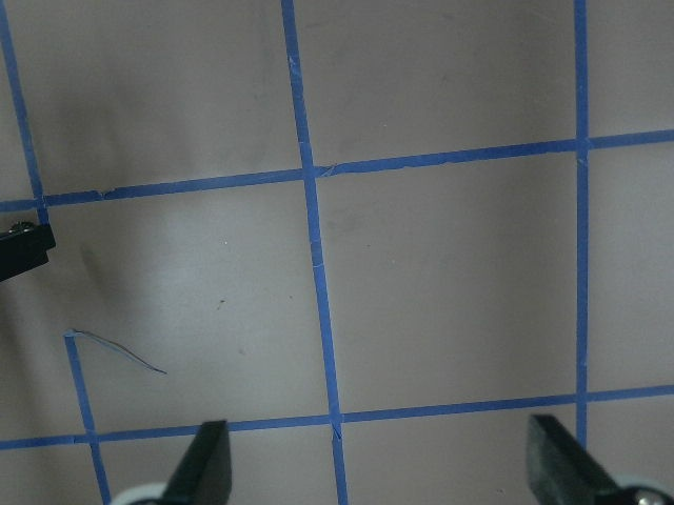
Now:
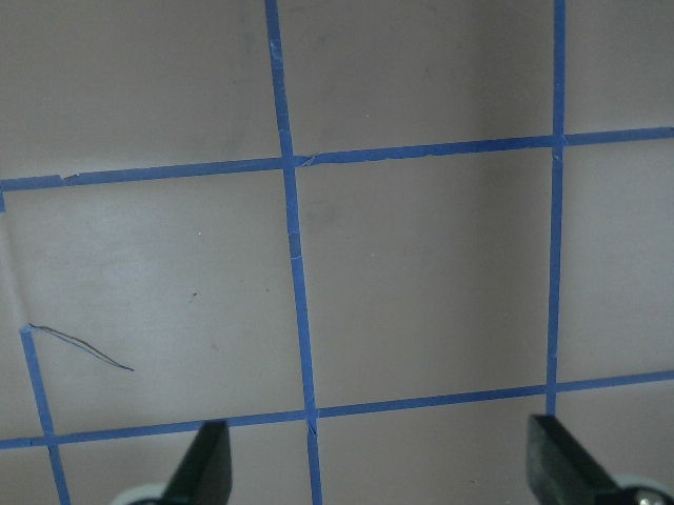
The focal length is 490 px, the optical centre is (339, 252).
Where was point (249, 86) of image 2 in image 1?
[269, 101]
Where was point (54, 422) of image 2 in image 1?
[95, 421]
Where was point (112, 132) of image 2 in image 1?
[143, 148]
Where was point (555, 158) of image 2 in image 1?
[580, 162]
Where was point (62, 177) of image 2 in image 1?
[99, 192]
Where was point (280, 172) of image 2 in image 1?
[301, 182]
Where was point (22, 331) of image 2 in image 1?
[66, 336]
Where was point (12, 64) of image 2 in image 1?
[53, 89]
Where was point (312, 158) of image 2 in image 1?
[331, 168]
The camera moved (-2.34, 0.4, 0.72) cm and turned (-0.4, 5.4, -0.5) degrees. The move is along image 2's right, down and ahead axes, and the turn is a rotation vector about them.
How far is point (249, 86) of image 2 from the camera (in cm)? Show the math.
Same point in image 1: (269, 101)
Lens distortion: small
Corrected for the turn = (269, 101) rotated by (0.4, -5.4, 0.5) degrees = (222, 94)
Shift in x = 222 − 249 = -27 px
Pixels from centre = 222 − 339 = -117 px
Depth = (focal length × move right − pixels from centre × move ahead) ÷ shift = (490 × (-2.34) − (-117) × 0.72) ÷ (-27) = (-1146.6 − (-84.24)) ÷ (-27) = -1062.36 ÷ (-27) = 39.3 cm
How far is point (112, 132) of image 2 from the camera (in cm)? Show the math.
Same point in image 1: (143, 148)
Lens distortion: small
Corrected for the turn = (143, 148) rotated by (0.4, -5.4, 0.5) degrees = (88, 138)
Shift in x = 88 − 112 = -24 px
Pixels from centre = 88 − 339 = -251 px
Depth = (focal length × move right − pixels from centre × move ahead) ÷ shift = (490 × (-2.34) − (-251) × 0.72) ÷ (-24) = (-1146.6 − (-180.72)) ÷ (-24) = -965.88 ÷ (-24) = 40.2 cm
